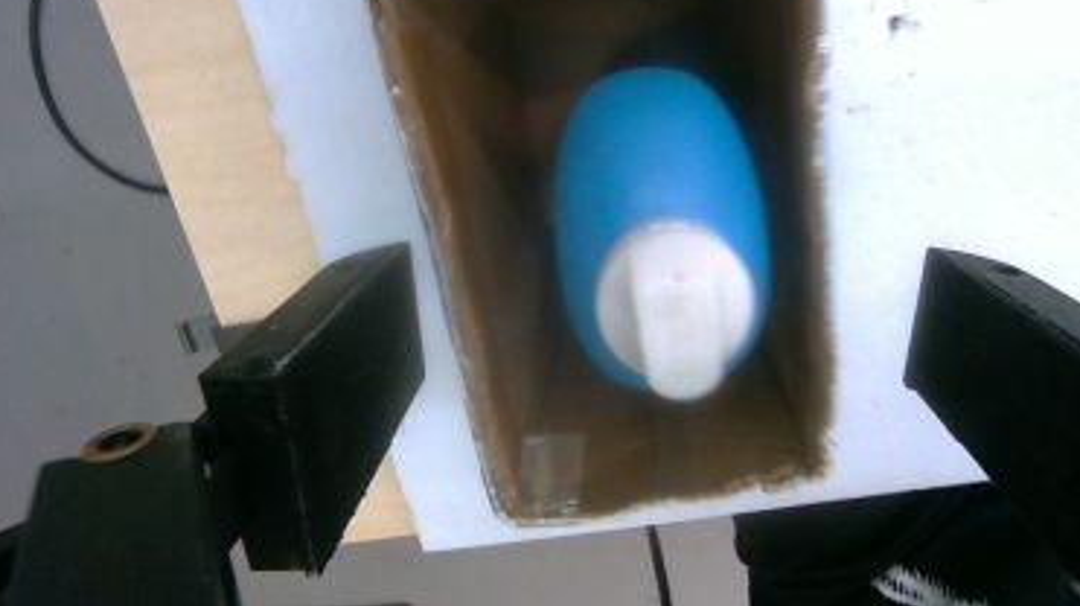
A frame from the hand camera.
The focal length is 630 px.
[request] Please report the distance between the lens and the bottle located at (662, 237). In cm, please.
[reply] Approx. 13.0 centimetres
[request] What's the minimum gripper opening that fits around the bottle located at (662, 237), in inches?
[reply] Approx. 2.1 inches
